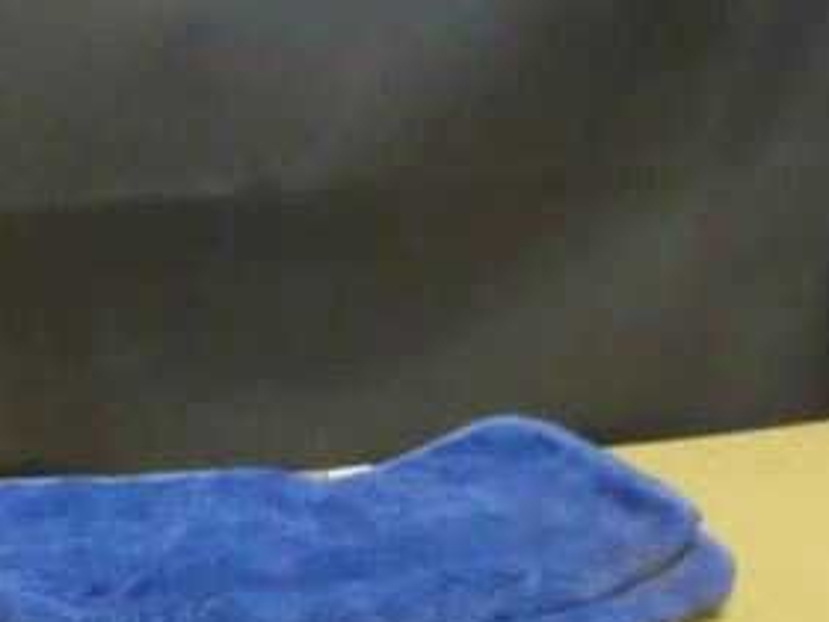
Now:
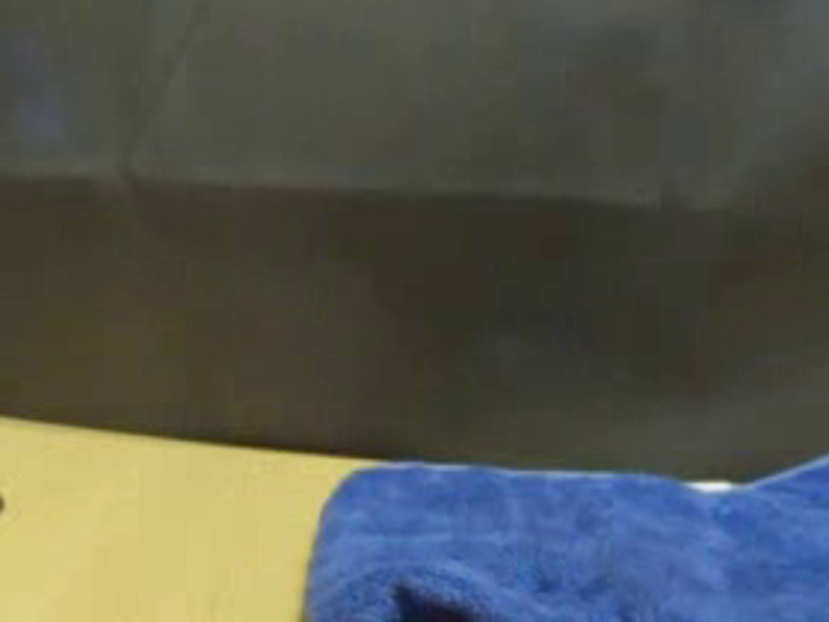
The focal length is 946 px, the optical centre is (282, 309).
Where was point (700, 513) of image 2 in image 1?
[290, 502]
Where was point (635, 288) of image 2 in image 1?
[239, 281]
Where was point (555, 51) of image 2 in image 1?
[120, 55]
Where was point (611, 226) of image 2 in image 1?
[202, 221]
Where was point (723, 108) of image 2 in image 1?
[306, 86]
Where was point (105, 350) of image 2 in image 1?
out of view
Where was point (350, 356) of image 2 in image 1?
out of view
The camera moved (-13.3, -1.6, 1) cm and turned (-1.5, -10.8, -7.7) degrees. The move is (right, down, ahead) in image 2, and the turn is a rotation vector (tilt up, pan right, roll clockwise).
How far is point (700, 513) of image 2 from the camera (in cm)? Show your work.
In image 1: (290, 502)
Lens distortion: too large to triangulate
Depth ≈ 43.5 cm
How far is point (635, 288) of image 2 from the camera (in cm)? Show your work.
In image 1: (239, 281)
Lens distortion: too large to triangulate
Depth ≈ 55.9 cm
